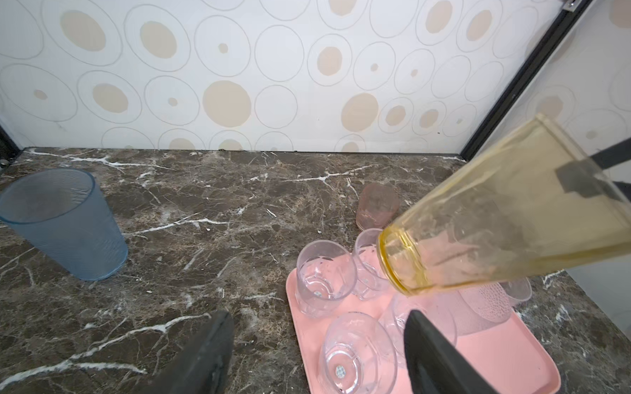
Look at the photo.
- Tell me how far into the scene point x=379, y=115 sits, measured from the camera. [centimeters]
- The camera sees point x=379, y=115 at a depth of 65.5 centimeters.
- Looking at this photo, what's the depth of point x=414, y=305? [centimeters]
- Point x=414, y=305 appears at a camera distance of 35.3 centimeters.
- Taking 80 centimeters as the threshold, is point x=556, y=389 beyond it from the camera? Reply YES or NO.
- NO
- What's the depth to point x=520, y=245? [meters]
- Point x=520, y=245 is at a depth of 0.138 meters.
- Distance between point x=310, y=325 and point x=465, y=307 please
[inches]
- Point x=310, y=325 and point x=465, y=307 are 8.5 inches apart.
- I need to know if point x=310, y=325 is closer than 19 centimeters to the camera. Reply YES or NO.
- NO
